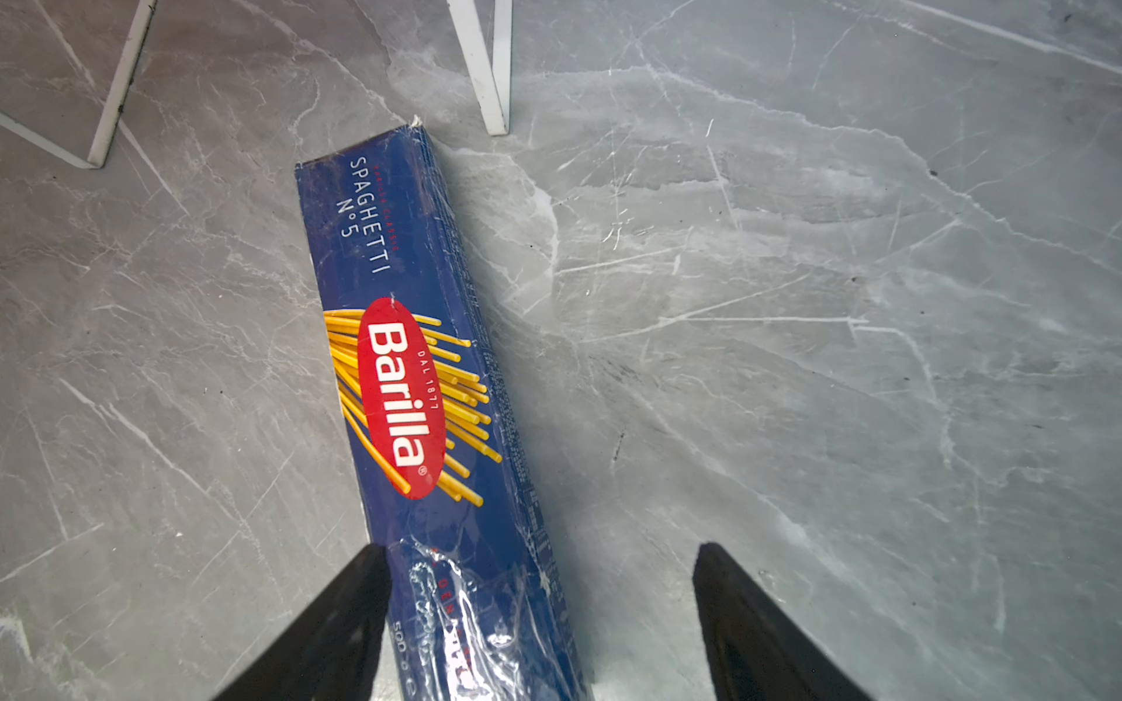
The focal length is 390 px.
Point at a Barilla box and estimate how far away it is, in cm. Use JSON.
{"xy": [481, 634], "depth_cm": 13.9}
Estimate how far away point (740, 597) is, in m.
0.076
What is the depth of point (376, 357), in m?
0.171
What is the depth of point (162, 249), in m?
0.248
